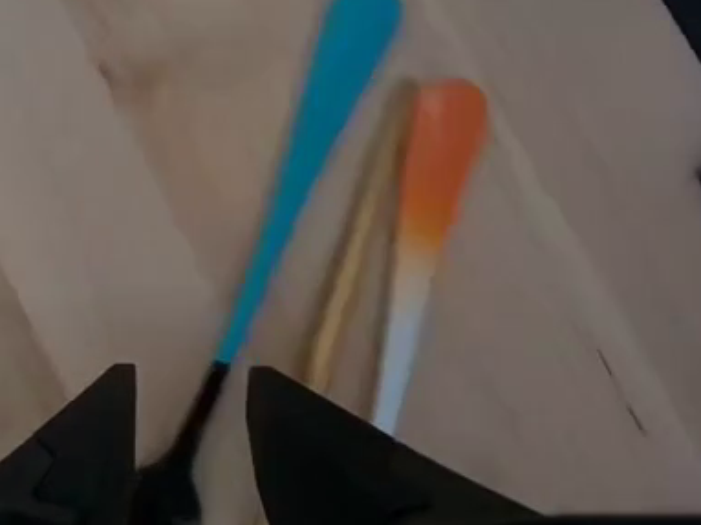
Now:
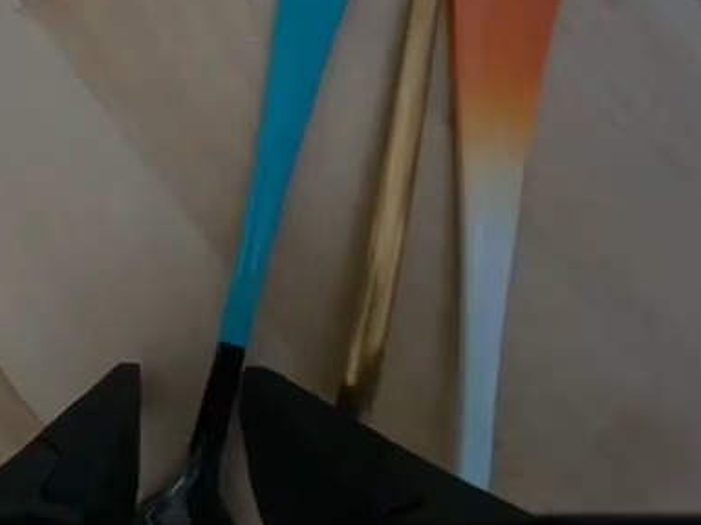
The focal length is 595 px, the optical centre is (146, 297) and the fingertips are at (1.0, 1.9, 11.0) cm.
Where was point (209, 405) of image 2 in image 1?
[201, 405]
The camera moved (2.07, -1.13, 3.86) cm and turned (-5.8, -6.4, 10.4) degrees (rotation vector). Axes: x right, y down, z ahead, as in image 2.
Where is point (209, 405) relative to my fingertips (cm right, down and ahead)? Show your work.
Same point in image 1: (201, 405)
Lens distortion: small
With the camera's turn undone = (201, 405) rotated by (5.8, 6.4, -10.4) degrees = (281, 328)
Shift in y = 328 − 405 = -77 px
Pixels from centre = 328 − 297 = 31 px
Depth = (focal length × move down − pixels from centre × move ahead) ÷ shift = (595 × (-1.13) − 31 × 3.86) ÷ (-77) = (-672.35 − 119.66) ÷ (-77) = -792.01 ÷ (-77) = 10.3 cm
Right of the camera = (x − centre x) × depth ÷ focal length = (209 − 146) × 10.3 ÷ 595 = 1.1 cm
Down from the camera = (y − centre y) × depth ÷ focal length = (405 − 297) × 10.3 ÷ 595 = 1.9 cm
Offset = (right, down, depth) − fingertips = (1.1, 1.9, 10.3) − (1.0, 1.9, 11.0) = (0.1, 0.0, -0.7) cm
Between the fingers? yes
